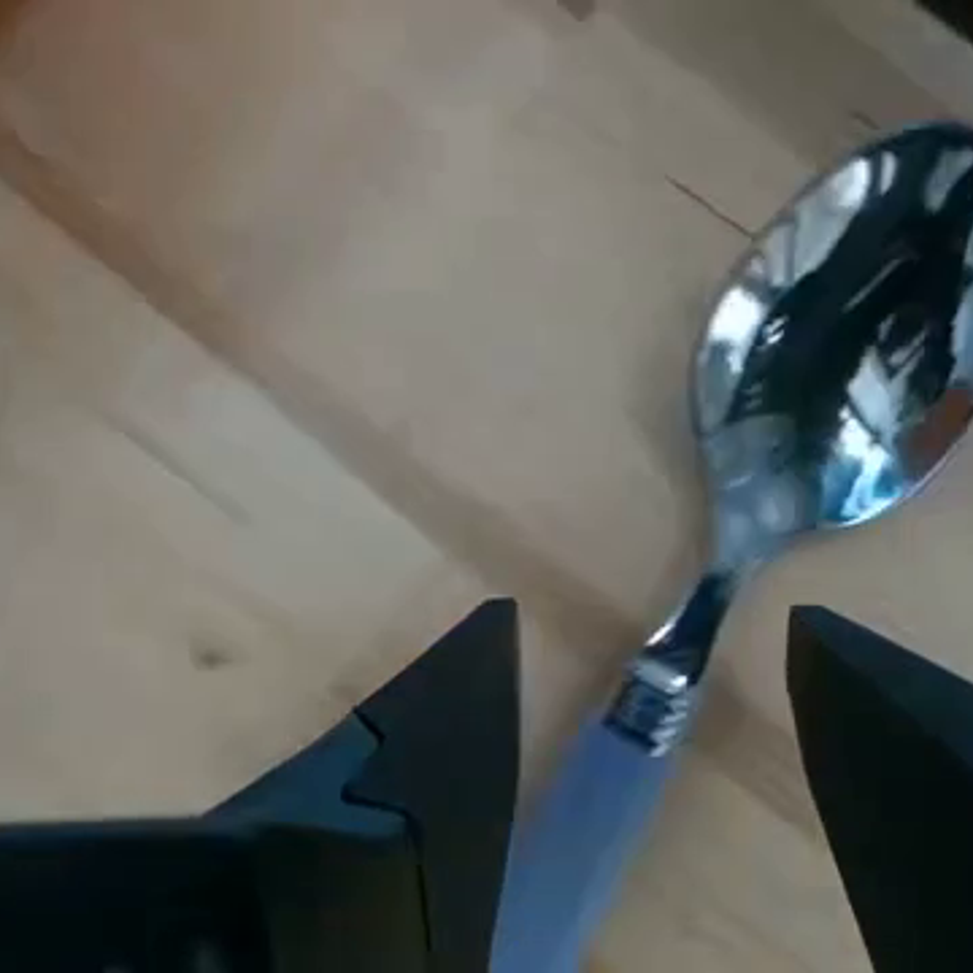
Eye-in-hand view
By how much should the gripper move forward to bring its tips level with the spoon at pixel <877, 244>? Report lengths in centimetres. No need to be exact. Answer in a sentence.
The fingertips would draw level with the spoon at pixel <877, 244> after a forward move of 1 centimetre.

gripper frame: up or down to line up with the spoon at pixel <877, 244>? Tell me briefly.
Move the gripper up.

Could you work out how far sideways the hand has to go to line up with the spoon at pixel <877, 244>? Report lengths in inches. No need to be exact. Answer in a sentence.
Centering the tool tip on the spoon at pixel <877, 244> calls for a sideways translation of 1 inch right.

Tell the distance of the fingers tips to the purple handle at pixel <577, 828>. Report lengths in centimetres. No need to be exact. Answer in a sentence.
The straight-line distance between the gripper tips and the purple handle at pixel <577, 828> is 3 centimetres.

